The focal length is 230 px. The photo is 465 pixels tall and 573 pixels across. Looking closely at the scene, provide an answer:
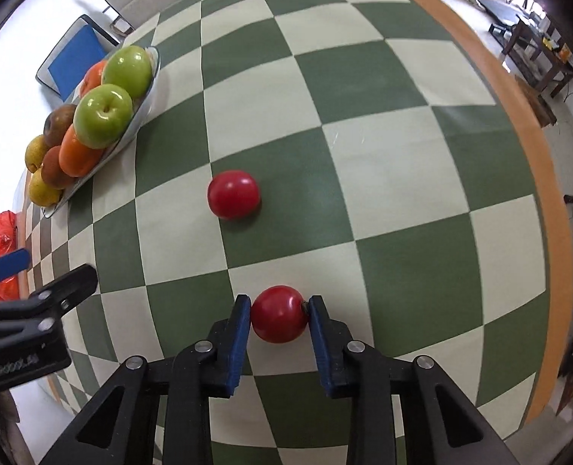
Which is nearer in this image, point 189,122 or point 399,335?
point 399,335

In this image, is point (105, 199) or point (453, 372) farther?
point (105, 199)

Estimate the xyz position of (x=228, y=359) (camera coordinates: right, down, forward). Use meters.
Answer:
(-0.019, 0.042, 0.067)

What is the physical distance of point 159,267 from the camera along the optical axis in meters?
0.153

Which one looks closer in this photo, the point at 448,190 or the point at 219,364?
the point at 219,364

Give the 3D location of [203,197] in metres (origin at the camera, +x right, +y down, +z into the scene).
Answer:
(-0.055, -0.024, 0.149)

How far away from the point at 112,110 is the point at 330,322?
0.193 metres

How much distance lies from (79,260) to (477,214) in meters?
0.360

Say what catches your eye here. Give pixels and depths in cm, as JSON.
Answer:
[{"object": "red fruit", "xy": [278, 313], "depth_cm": 10.3}, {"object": "fruit plate", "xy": [143, 108], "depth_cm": 15.0}]

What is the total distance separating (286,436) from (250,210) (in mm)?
160

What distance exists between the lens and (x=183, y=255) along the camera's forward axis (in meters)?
0.149

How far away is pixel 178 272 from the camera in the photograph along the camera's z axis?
14.9 centimetres

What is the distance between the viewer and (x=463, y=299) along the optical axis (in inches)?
4.16

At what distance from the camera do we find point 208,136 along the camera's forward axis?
153mm

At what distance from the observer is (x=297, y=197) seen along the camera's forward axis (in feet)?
0.440

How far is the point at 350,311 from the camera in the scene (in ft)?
0.398

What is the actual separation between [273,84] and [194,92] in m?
0.071

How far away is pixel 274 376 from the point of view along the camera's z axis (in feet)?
0.419
